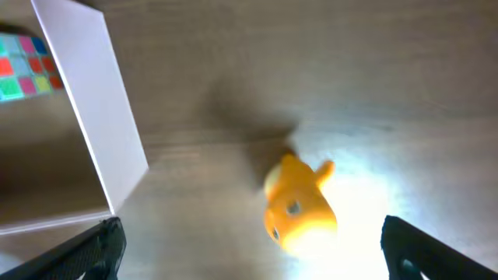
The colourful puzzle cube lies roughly 10.9 inches from the fingertips.
